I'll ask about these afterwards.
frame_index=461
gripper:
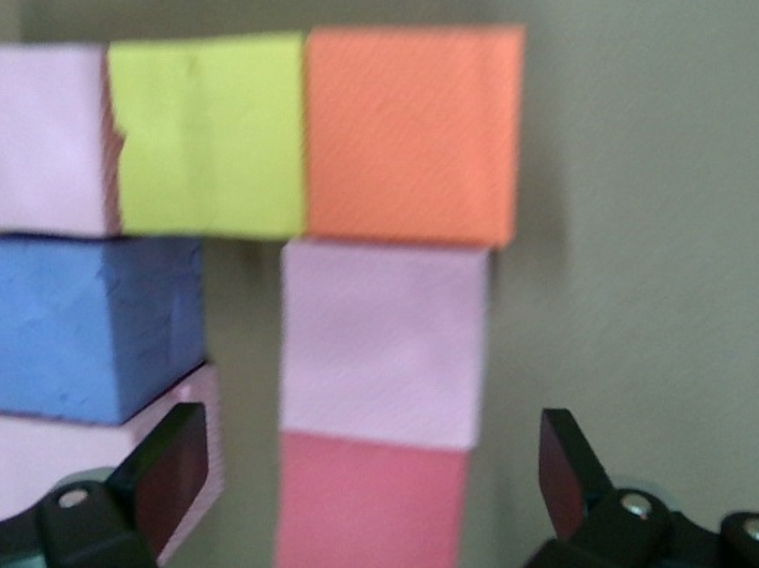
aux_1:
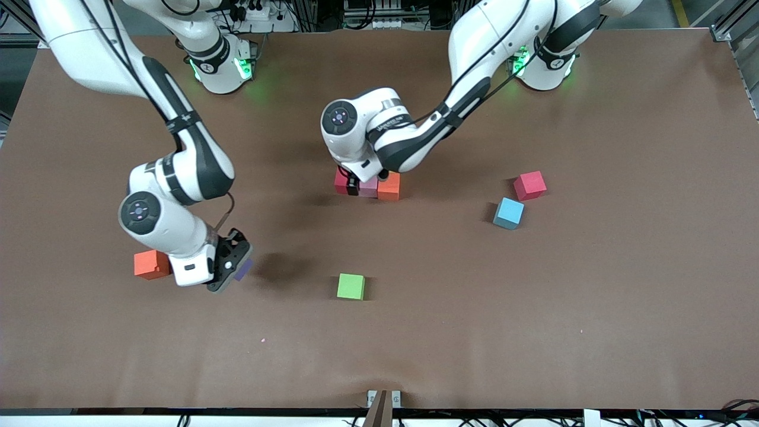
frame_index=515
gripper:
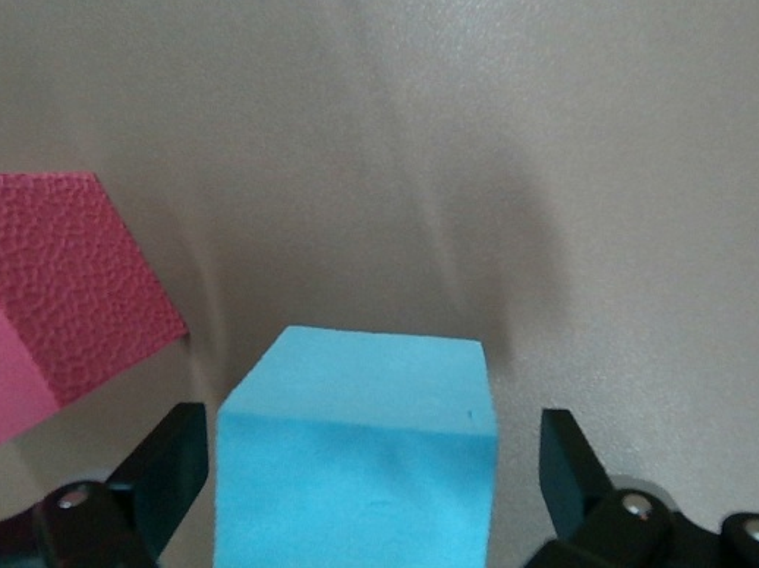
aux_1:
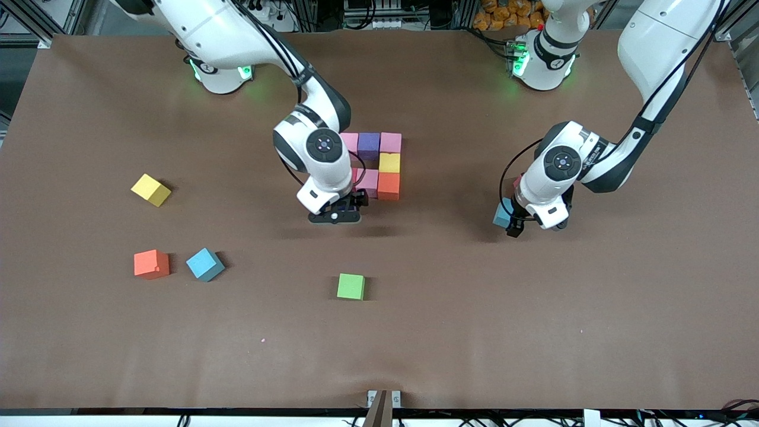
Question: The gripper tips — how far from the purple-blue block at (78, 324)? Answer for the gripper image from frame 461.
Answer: approx. 4.2 inches

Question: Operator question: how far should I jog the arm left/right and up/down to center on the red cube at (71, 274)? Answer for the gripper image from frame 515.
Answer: left by 3.0 inches / up by 2.0 inches

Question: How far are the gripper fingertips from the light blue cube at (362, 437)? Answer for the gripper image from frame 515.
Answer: approx. 1.8 inches

